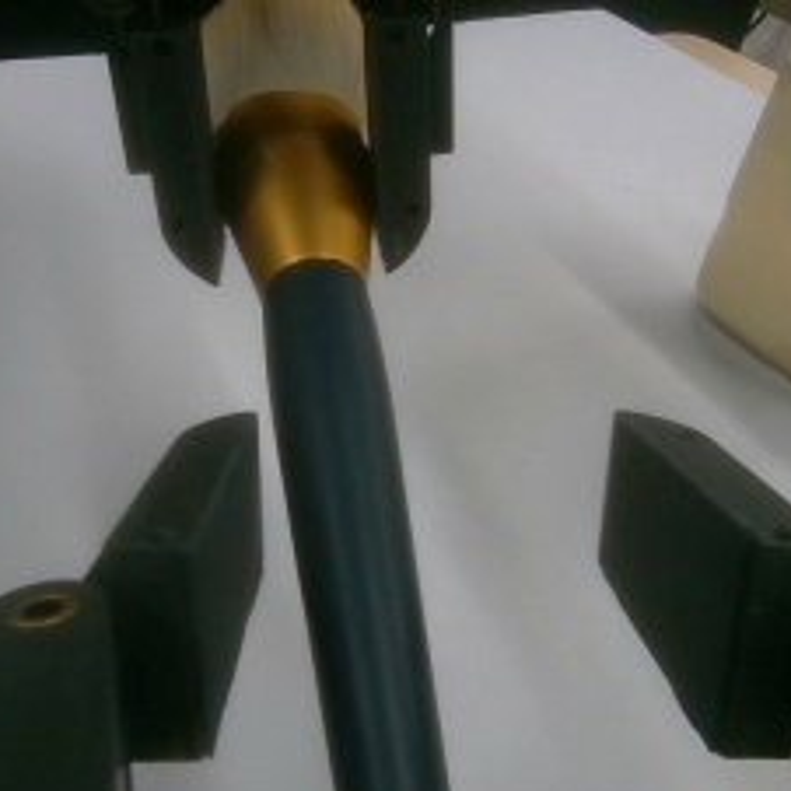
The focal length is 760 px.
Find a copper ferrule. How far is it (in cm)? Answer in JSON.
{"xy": [292, 148], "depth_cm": 12.1}
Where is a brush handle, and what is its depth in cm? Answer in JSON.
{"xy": [327, 376], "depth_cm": 9.8}
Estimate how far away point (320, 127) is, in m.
0.124
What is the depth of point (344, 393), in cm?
9.8
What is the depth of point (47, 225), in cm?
30.9
